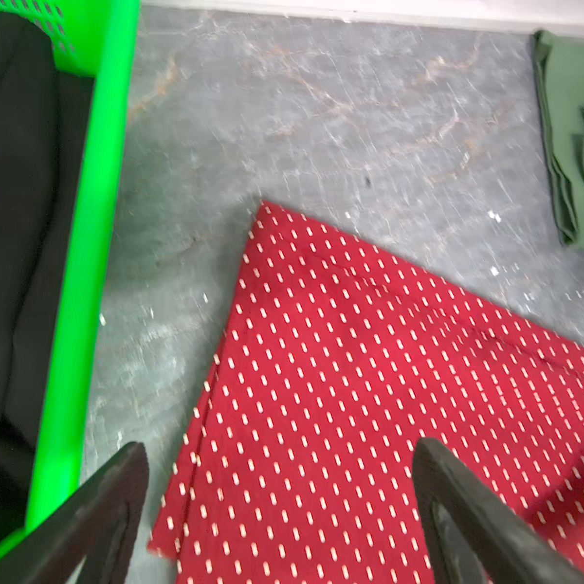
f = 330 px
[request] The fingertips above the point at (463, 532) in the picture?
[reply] Yes.
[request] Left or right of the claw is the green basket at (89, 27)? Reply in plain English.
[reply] My answer: left.
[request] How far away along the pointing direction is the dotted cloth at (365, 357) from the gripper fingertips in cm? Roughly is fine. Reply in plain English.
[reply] Something like 13 cm.
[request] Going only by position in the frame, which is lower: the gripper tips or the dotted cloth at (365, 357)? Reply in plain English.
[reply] The gripper tips are lower in the frame.
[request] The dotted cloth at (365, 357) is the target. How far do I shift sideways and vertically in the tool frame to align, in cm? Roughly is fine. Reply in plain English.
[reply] Move 6 cm right and 7 cm down.
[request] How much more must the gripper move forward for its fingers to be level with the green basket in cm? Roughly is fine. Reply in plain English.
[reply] Around 22 cm to go.
